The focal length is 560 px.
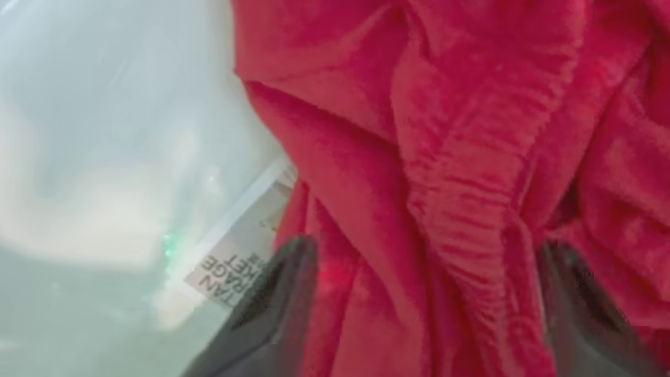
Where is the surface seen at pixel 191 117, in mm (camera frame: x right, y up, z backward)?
(-34, 17, -141)

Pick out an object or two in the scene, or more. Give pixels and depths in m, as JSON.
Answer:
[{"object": "label", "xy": [236, 261], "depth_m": 0.149}]

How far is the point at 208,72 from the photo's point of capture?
0.139 m

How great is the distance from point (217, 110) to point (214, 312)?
0.052 metres

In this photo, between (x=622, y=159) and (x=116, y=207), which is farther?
(x=116, y=207)

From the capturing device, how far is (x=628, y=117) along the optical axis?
111 millimetres

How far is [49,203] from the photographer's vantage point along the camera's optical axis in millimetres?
143

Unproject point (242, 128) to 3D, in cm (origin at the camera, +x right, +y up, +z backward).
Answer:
(-2.2, 1.4, -14.2)

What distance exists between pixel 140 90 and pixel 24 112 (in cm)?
2.6

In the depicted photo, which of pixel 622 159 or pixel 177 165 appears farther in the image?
pixel 177 165

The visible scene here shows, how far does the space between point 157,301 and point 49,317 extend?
2.6 cm

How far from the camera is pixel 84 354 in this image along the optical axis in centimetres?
15.1

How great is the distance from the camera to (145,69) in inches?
5.38

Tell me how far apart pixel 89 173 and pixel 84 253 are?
0.021 metres

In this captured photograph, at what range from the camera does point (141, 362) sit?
0.499 ft

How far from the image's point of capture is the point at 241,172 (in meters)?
0.145

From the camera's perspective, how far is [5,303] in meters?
0.146
